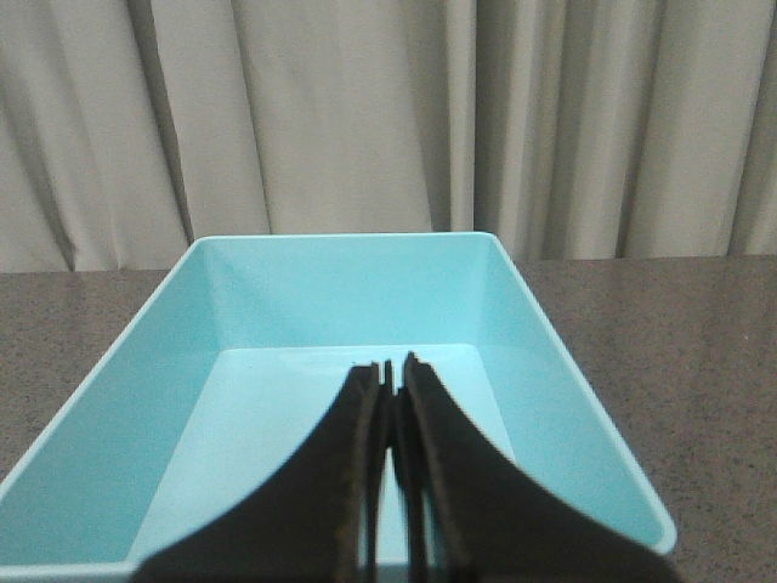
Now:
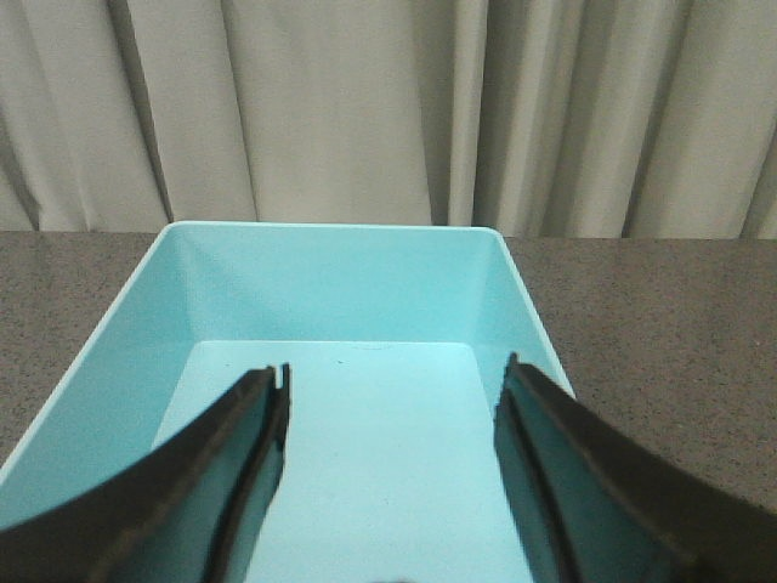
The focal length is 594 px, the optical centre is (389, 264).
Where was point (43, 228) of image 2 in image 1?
[77, 269]
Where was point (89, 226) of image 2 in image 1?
[119, 265]
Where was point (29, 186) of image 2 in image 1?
[66, 228]
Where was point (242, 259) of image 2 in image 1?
[262, 269]
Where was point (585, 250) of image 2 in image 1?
[581, 268]
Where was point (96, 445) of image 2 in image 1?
[138, 413]
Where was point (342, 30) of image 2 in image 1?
[347, 77]
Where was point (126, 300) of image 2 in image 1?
[163, 294]
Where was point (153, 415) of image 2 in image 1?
[185, 405]
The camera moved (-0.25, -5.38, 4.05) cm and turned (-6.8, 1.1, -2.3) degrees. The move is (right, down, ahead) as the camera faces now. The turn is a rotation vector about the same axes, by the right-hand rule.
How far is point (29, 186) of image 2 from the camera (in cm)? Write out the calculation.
Same point in image 1: (66, 228)
Lens distortion: small
With the camera's turn undone = (66, 228) rotated by (6.8, -1.1, 2.3) degrees = (49, 142)
Shift in y = 142 − 186 = -44 px
Pixels from centre = 142 − 264 = -122 px
Depth = (focal length × move down − pixels from centre × move ahead) ÷ shift = (594 × (-5.38) − (-122) × 4.05) ÷ (-44) = (-3195.72 − (-494.1)) ÷ (-44) = -2701.62 ÷ (-44) = 61.4 cm
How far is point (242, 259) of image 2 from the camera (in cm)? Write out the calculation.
Same point in image 1: (262, 269)
Lens distortion: small
With the camera's turn undone = (262, 269) rotated by (6.8, -1.1, 2.3) degrees = (250, 193)
Shift in y = 193 − 259 = -66 px
Pixels from centre = 193 − 264 = -71 px
Depth = (focal length × move down − pixels from centre × move ahead) ÷ shift = (594 × (-5.38) − (-71) × 4.05) ÷ (-66) = (-3195.72 − (-287.55)) ÷ (-66) = -2908.17 ÷ (-66) = 44.1 cm
